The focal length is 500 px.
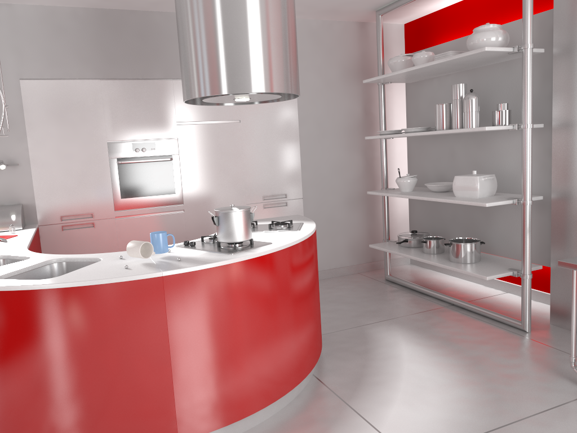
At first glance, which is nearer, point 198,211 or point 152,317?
point 152,317

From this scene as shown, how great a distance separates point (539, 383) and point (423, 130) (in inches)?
83.4

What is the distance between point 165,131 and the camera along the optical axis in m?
4.42

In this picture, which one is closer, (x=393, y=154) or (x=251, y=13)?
(x=251, y=13)

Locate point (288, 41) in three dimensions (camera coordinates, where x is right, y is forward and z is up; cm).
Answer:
(0, 258, 90)

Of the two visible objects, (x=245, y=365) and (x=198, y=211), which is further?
(x=198, y=211)

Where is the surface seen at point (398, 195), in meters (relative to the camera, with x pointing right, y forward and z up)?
(0.94, 4.26, 0.18)

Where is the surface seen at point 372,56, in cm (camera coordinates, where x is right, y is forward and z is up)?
(88, 519, 167)

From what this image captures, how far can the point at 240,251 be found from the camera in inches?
96.0

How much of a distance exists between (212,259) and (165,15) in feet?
9.45

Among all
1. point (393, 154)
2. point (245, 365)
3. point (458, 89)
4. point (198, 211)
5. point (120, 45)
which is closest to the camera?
point (245, 365)

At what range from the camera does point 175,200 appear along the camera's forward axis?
14.8ft

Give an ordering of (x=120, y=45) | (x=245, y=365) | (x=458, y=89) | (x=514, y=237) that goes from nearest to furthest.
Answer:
(x=245, y=365), (x=458, y=89), (x=514, y=237), (x=120, y=45)

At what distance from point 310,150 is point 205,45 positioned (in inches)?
104

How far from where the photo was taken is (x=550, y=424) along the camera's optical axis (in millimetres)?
2368

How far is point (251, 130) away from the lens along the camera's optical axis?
474 centimetres

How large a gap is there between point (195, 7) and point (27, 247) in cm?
173

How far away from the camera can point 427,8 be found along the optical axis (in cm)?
472

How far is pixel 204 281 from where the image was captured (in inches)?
87.8

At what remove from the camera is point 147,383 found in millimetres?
2161

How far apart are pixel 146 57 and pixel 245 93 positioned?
6.78 ft

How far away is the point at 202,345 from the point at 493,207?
282cm

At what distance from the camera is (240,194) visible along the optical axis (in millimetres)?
4763
